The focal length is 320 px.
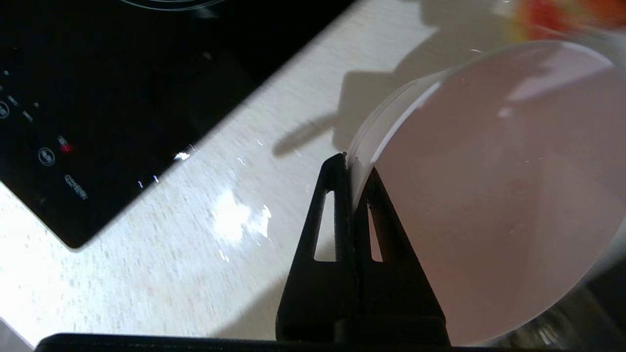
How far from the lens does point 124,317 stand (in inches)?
11.06

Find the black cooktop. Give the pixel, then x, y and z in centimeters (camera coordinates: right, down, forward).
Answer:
(98, 73), at (-16.4, -8.1, 24.0)

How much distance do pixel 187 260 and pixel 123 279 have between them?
0.061 metres

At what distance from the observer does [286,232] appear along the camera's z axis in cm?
26.0

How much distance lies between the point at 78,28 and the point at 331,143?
0.681ft

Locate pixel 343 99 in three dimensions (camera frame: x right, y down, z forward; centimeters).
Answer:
(2.2, -6.1, 23.9)

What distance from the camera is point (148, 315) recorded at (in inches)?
11.03

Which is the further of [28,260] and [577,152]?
[28,260]

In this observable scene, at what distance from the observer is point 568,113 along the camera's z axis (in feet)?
0.450

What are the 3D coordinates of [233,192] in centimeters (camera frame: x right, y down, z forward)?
(-6.5, 1.0, 25.6)

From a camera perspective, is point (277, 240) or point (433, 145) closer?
point (433, 145)

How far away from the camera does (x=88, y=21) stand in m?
0.234

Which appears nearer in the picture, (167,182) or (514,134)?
(514,134)

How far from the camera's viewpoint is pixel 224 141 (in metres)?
0.249

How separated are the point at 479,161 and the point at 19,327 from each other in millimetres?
394

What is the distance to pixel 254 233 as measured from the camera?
10.33 inches

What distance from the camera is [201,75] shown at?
237 mm

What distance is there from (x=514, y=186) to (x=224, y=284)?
0.227 m
